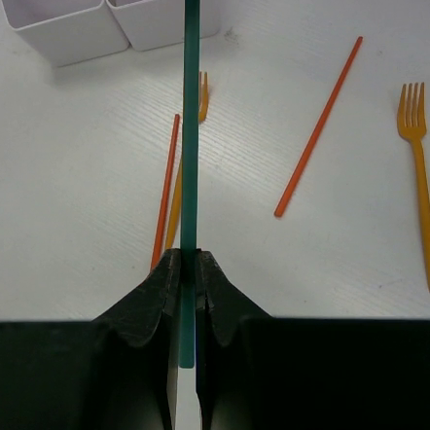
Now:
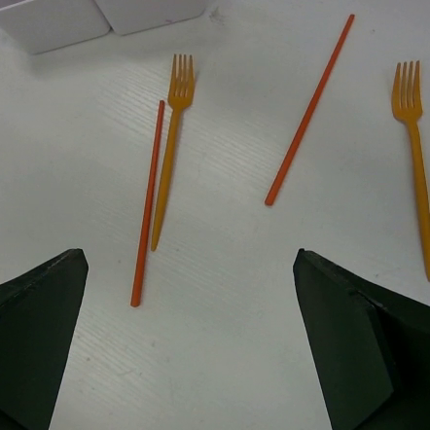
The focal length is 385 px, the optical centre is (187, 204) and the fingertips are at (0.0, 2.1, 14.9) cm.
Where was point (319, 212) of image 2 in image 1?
[326, 225]
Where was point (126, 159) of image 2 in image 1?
[142, 169]
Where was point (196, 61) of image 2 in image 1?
[210, 77]
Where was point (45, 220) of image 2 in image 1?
[63, 226]
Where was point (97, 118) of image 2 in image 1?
[115, 129]
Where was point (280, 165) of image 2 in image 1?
[289, 179]
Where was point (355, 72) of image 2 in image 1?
[362, 91]
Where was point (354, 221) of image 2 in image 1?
[359, 234]
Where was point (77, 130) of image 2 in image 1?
[95, 141]
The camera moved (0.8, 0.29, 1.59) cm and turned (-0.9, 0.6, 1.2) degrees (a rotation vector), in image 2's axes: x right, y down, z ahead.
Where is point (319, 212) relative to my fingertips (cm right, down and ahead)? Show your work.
Same point in image 1: (326, 225)
Lens distortion: small
Without the rotation = (326, 225) rotated by (0.9, -0.6, -1.2) degrees = (322, 216)
Disparity in y = 216 − 212 = 4 px, too small to triangulate
Depth by eye ≈ 31.8 cm
Right of the camera = (x − centre x) × depth / focal length = (319 − 187) × 31.8 / 385 = 10.9 cm
Down from the camera = (y − centre y) × depth / focal length = (212 − 204) × 31.8 / 385 = 0.7 cm
From the fingertips = (right, down, depth) − fingertips = (10.9, 0.7, 31.8) − (0.0, 2.1, 14.9) = (10.9, -1.4, 16.9) cm
If I closed now, would that point be between the fingertips? no
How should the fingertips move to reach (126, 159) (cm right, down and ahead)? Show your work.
Same point in image 1: (142, 169)
Lens distortion: small
Without the rotation = (142, 169) rotated by (0.9, -0.6, -1.2) degrees = (137, 164)
Disparity in x = 137 − 126 = 11 px
Pixels from centre = 137 − 187 = -50 px
Depth = (focal length × move right − pixels from centre × move ahead) / disparity = (385 × 0.8 − (-50) × 1.59) / 11 = (308 − (-79.5)) / 11 = 387.5 / 11 = 35.2 cm
Right of the camera = (x − centre x) × depth / focal length = (126 − 187) × 35.2 / 385 = -5.6 cm
Down from the camera = (y − centre y) × depth / focal length = (159 − 204) × 35.2 / 385 = -4.1 cm
From the fingertips = (right, down, depth) − fingertips = (-5.6, -4.1, 35.2) − (0.0, 2.1, 14.9) = (-5.6, -6.2, 20.3) cm
If I closed now, would that point be between the fingertips? no
